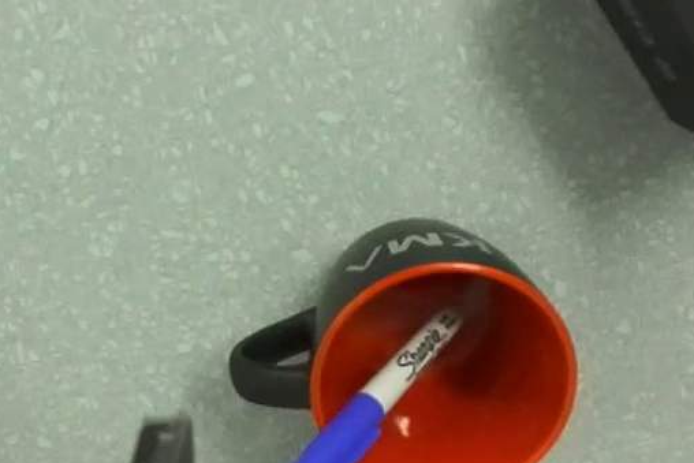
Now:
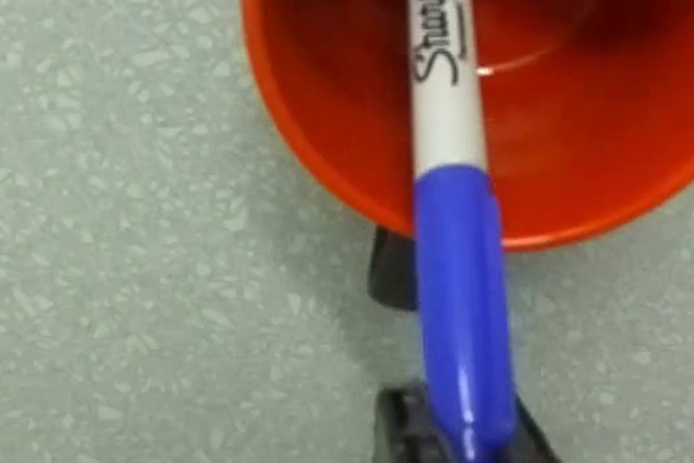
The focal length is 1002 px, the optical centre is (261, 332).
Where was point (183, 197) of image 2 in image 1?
[156, 320]
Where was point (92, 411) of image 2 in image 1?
[32, 437]
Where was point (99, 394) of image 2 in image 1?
[42, 426]
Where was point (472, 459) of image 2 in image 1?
on the gripper
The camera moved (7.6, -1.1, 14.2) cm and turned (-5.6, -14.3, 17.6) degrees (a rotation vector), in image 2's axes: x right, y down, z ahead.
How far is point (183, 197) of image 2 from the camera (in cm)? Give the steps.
Same point in image 1: (156, 320)
Lens distortion: small
Corrected for the turn = (156, 320) rotated by (5.6, 14.3, -17.6) degrees = (390, 217)
Shift in x = 390 - 183 = 207 px
Pixels from centre = 390 - 261 = 129 px
Depth = (focal length × move right - pixels from centre × move ahead) / shift = (1002 × 7.6 - 129 × 14.2) / 207 = (7615.2 - 1831.8) / 207 = 5783.4 / 207 = 27.9 cm
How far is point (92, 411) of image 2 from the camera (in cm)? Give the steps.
Same point in image 1: (32, 437)
Lens distortion: small
Corrected for the turn = (32, 437) rotated by (5.6, 14.3, -17.6) degrees = (309, 363)
Shift in x = 309 - 92 = 217 px
Pixels from centre = 309 - 261 = 48 px
Depth = (focal length × move right - pixels from centre × move ahead) / shift = (1002 × 7.6 - 48 × 14.2) / 217 = (7615.2 - 681.6) / 217 = 6933.6 / 217 = 32.0 cm
